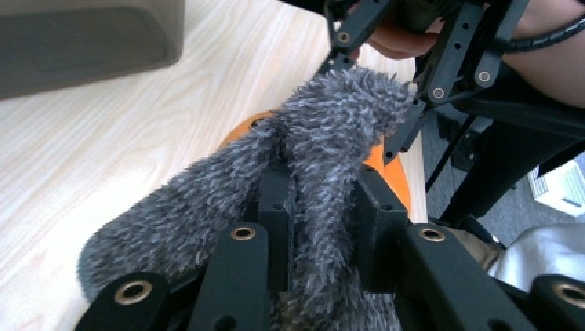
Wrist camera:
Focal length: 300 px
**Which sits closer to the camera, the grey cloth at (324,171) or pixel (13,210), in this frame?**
The grey cloth at (324,171) is in front.

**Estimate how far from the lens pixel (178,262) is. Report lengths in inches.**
3.8in from the camera.

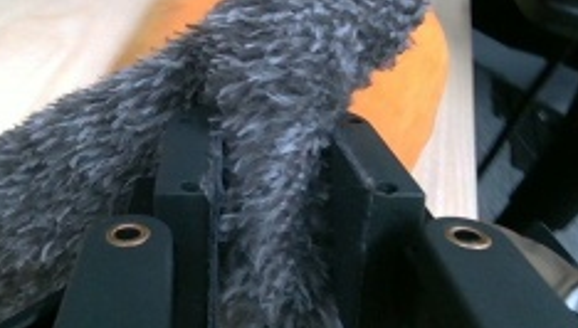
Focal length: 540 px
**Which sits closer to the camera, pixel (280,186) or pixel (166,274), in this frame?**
Pixel (166,274) is in front.

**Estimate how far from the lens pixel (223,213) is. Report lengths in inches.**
3.5in from the camera.

